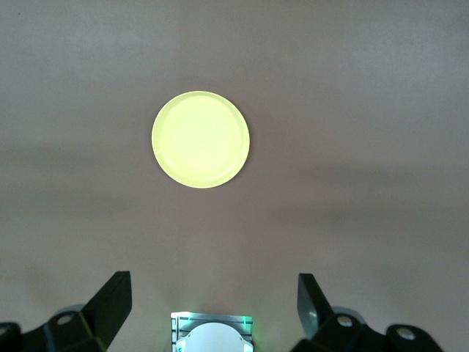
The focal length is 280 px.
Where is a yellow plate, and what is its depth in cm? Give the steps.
Position in the image: (199, 133)
Edge pixels: (152, 139), (249, 139)
Size in the image = 249 − 152 = 97 px
Actual size ≈ 18.6 cm
Depth = focal length × actual size ÷ size in the image = 280 × 18.6 ÷ 97 = 53.7 cm
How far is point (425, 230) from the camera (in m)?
0.601
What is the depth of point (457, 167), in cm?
56.0
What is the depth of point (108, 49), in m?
0.507
